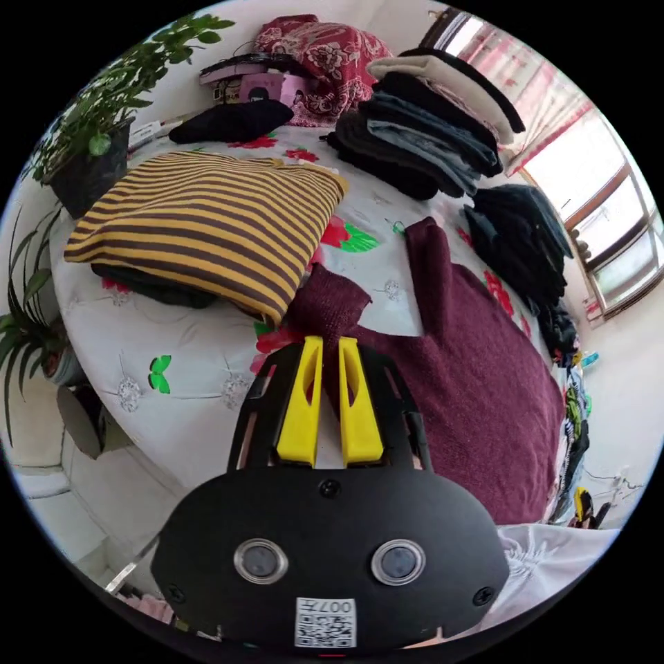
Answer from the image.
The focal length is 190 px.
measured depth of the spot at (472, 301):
27.3 centimeters
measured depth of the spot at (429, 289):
23.5 centimeters
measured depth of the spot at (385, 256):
24.6 centimeters
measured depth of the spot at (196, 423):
12.1 centimeters
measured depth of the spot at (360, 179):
30.9 centimeters
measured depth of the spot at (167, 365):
12.7 centimeters
